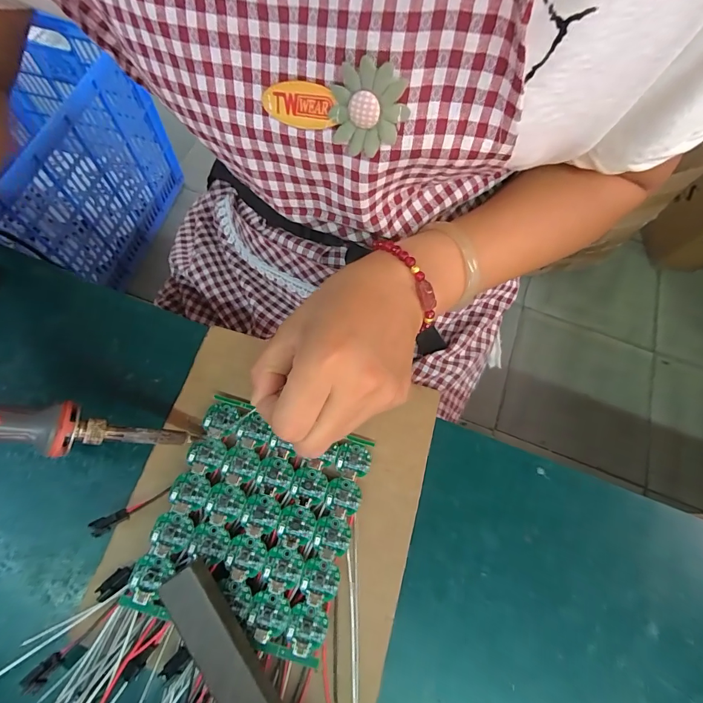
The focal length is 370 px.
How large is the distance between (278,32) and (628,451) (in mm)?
1193

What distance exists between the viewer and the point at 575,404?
1042mm

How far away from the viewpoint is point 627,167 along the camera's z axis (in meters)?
0.234

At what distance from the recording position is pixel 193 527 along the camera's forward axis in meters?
0.213

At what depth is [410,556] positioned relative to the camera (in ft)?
0.739

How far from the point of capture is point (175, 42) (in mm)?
184

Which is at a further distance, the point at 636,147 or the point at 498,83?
the point at 636,147

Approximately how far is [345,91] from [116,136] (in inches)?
39.12

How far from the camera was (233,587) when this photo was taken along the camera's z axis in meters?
0.203

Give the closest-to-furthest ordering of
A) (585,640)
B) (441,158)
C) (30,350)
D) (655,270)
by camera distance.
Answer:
(441,158) → (585,640) → (30,350) → (655,270)

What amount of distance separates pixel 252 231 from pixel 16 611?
11.68 inches

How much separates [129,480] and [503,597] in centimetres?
23.7

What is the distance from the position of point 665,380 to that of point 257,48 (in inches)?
50.33

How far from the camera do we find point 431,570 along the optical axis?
223 millimetres

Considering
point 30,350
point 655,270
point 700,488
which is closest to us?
point 30,350

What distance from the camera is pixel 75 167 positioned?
0.807 meters

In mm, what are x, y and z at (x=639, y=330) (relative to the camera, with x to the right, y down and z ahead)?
(872, -63, 1132)

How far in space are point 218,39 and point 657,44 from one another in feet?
0.648

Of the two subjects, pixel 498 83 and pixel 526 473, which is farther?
pixel 526 473

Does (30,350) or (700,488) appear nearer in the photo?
(30,350)

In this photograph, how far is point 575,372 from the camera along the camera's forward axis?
1.090m

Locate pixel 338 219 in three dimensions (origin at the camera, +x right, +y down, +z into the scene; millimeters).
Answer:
(-8, -85, 241)

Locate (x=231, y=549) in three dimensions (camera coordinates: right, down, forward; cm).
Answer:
(-6.8, 11.1, 21.0)
